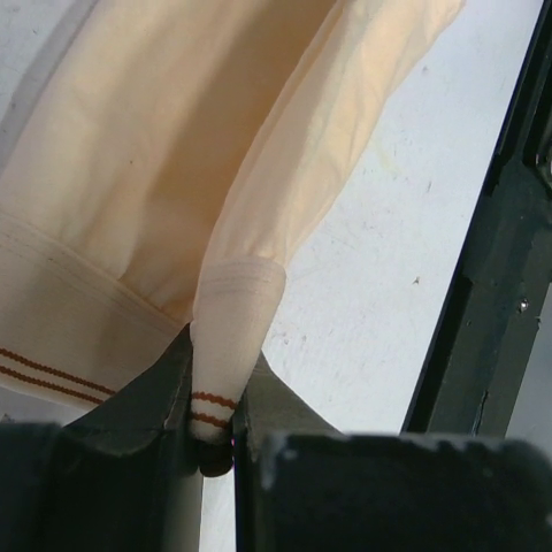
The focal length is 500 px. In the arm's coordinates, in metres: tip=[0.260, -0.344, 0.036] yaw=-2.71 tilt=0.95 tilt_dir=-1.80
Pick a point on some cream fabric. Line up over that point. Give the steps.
Cream fabric: pixel (192, 143)
Going straight down, the gripper lands at: (174, 320)
Offset right in the picture ≈ 0.006 m
Offset up in the picture ≈ 0.058 m
Picture right, in the arm's axes = (cos(yaw), sin(yaw)) = (cos(-2.71), sin(-2.71)) = (-0.908, -0.418)
Picture up, in the arm's axes = (-sin(yaw), cos(yaw)) = (0.418, -0.908)
Move = offset right · picture right + offset up · picture up = 0.006 · (-0.908, -0.418) + 0.058 · (0.418, -0.908) = (0.019, -0.055) m
Target = tip + move = (0.260, -0.344) + (0.019, -0.055) = (0.279, -0.399) m
Length of the move = √(0.019² + (-0.055)²) = 0.058 m
Lined up before the move (within 0.02 m)? 0.058 ≥ 0.02, so no
